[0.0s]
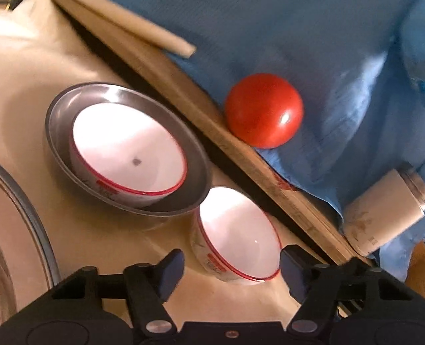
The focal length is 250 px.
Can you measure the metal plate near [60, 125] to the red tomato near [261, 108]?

0.150 m.

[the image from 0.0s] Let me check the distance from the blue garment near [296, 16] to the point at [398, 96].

0.141 m.

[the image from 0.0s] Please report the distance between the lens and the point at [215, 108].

0.231 m.

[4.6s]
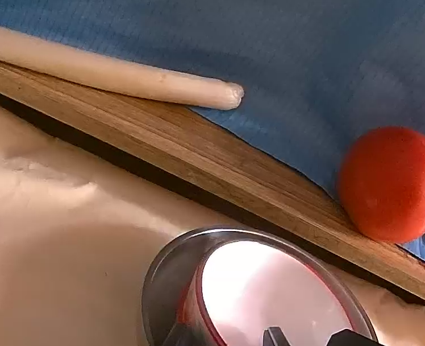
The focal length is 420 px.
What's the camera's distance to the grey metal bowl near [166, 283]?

0.173 m.

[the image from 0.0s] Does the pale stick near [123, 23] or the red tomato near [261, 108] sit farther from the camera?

The pale stick.

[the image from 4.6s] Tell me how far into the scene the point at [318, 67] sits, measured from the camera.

0.264 m.

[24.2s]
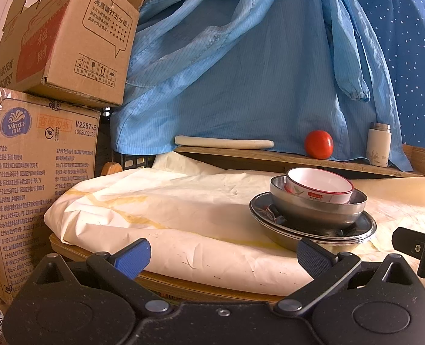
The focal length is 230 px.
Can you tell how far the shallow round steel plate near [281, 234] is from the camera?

0.204 m.

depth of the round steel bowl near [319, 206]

0.211 m.

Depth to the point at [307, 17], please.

0.435 m.

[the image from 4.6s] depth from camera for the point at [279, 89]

0.278 m.

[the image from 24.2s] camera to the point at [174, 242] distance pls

0.186 m.

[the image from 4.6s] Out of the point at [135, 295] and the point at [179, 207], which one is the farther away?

The point at [179, 207].

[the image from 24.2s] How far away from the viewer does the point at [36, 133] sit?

0.221 m.

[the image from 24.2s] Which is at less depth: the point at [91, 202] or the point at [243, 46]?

The point at [91, 202].

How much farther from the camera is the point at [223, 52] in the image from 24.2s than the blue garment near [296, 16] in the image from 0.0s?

0.235 m.

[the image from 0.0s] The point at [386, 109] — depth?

0.222 m.

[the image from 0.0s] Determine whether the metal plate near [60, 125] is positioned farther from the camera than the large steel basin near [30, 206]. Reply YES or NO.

YES.

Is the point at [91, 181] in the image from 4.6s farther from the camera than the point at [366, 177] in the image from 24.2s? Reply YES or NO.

NO.

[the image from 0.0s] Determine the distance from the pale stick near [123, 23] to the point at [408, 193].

0.351 m.

